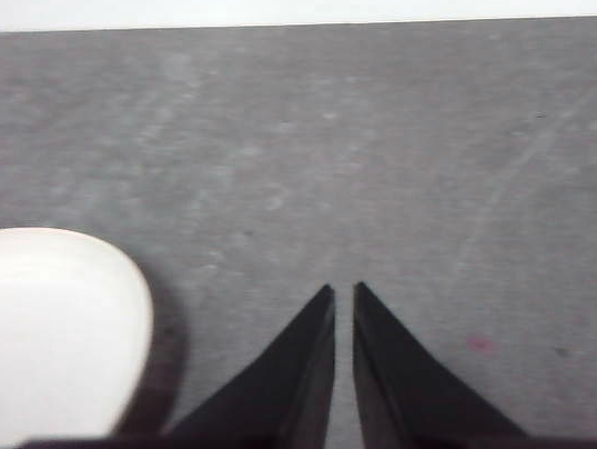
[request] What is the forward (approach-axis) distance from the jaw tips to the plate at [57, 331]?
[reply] 111 mm.
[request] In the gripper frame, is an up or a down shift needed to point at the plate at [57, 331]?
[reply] Down.
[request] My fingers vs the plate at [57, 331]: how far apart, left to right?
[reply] Left: 148 mm.
